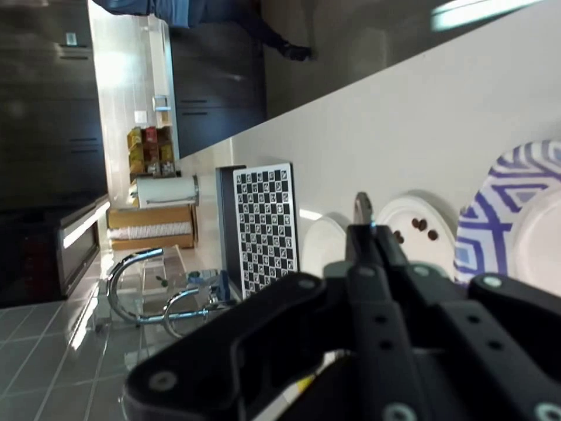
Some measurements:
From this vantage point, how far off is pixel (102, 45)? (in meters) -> It's 4.03 meters away.
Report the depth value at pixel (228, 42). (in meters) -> Looks like 3.68 meters.
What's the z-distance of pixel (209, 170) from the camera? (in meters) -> About 1.80 meters from the camera.
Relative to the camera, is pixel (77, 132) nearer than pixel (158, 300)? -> No.
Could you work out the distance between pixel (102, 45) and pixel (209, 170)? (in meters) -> Around 2.95 meters.
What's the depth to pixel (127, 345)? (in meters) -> Pixel (127, 345) sits about 1.25 meters away.
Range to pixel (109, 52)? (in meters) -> Roughly 4.05 meters.
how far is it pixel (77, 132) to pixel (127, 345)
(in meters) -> Around 3.40 meters, point to point.
